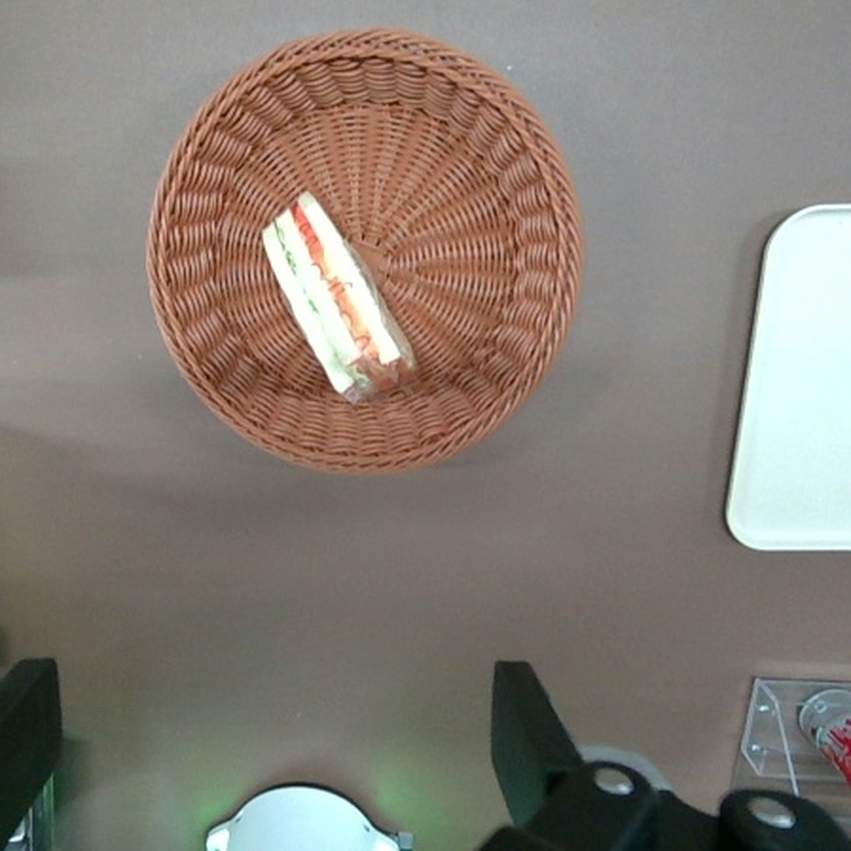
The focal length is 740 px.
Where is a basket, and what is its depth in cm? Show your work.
Location: (484, 198)
Edges: (338, 35), (389, 468)
Span in pixels = √((389 − 338)² + (468 − 35)²) = 436 px
True span ≈ 28.8 cm
Depth = focal length × true span / span in pixels = 740 × 28.8 / 436 = 48.9 cm
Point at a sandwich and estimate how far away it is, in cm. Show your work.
Location: (332, 296)
Edges: (295, 317), (370, 276)
Span in pixels = √((370 − 295)² + (317 − 276)²) = 85 px
True span ≈ 5.4 cm
Depth = focal length × true span / span in pixels = 740 × 5.4 / 85 = 47.0 cm
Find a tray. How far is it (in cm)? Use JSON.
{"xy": [844, 387], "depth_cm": 55.1}
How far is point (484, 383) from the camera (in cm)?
53.8
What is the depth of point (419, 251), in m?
0.527
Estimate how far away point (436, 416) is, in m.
0.548
